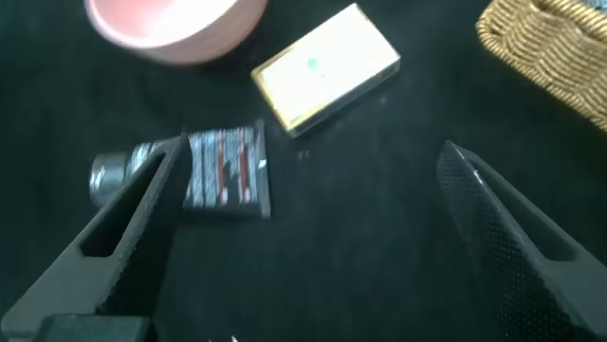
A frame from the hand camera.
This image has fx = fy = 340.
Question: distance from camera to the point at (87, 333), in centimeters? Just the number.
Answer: 6.2

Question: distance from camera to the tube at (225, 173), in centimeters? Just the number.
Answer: 25.7

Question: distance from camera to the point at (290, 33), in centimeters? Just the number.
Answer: 29.1

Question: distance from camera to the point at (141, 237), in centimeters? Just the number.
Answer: 8.4

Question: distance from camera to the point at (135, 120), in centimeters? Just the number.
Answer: 30.4

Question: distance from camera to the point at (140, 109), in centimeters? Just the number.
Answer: 30.6

